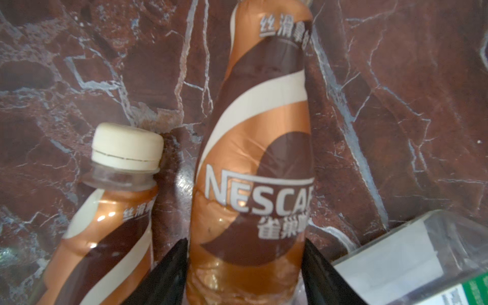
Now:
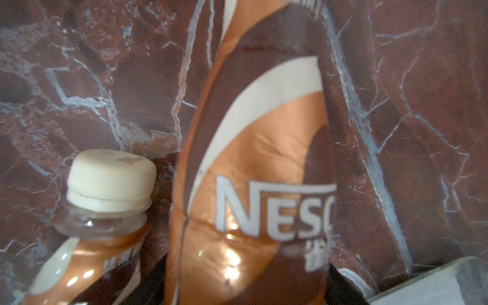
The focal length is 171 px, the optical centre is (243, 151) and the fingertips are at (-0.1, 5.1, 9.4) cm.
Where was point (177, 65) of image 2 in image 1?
[178, 50]
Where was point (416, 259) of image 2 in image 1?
[392, 215]
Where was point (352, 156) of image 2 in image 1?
[331, 125]
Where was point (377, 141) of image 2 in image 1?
[351, 111]
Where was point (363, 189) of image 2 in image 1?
[342, 154]
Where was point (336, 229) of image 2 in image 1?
[320, 191]
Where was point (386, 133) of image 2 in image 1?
[359, 104]
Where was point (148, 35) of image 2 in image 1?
[153, 26]
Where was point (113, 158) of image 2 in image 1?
[128, 127]
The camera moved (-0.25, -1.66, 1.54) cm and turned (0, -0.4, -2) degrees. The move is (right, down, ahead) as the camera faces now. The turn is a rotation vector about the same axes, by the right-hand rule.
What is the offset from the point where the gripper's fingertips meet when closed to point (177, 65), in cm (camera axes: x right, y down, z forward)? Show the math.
Same point in image 1: (178, 50)
Lens distortion: small, but non-square pixels can throw off triangulation
Estimated depth ≈ 8.8 cm
Right of the camera ≈ -3.4 cm
Down from the camera ≈ -4.2 cm
Offset = (right, down, depth) - fingertips = (-3.4, -4.2, 8.8) - (-0.1, 5.1, 9.4) = (-3.3, -9.3, -0.6) cm
Would closing now pinch that exact spot? no
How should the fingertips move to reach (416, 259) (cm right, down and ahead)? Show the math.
Same point in image 1: (392, 215)
Lens distortion: small
Without the rotation = (392, 215) rotated by (0, 0.4, 2) degrees = (392, 221)
Disparity in y = 221 - 259 = -38 px
Pixels from centre = 221 - 151 = 70 px
Depth = (focal length · move down - pixels from centre · move ahead) / disparity = (171 · (-1.66) - 70 · 1.54) / (-38) = (-283.86 - 107.8) / (-38) = -391.66 / (-38) = 10.3 cm
Right of the camera ≈ 10.5 cm
Down from the camera ≈ 6.0 cm
Offset = (right, down, depth) - fingertips = (10.5, 6.0, 10.3) - (-0.1, 5.1, 9.4) = (10.6, 0.9, 0.9) cm
Would closing now pinch that exact spot? no
